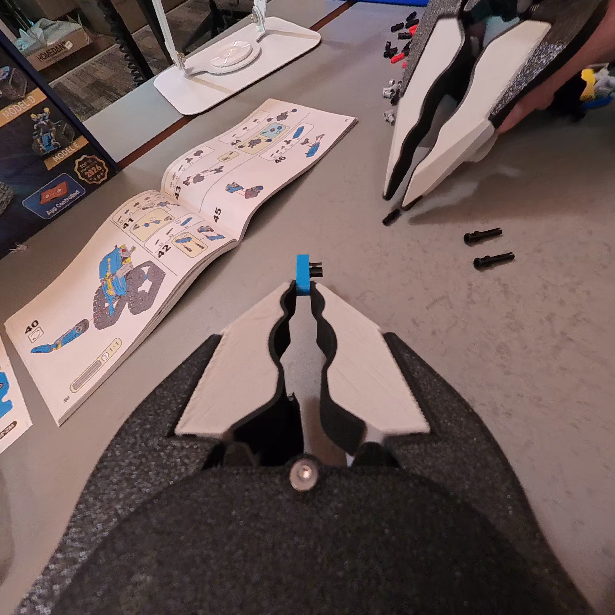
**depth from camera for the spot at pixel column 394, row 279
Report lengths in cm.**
18.3 cm.

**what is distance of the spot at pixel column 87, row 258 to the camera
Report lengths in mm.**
240 mm.

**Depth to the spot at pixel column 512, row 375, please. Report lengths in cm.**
14.4 cm.

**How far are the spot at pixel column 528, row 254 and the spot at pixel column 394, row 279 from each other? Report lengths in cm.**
8.8 cm.

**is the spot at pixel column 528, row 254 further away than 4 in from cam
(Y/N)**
Y.

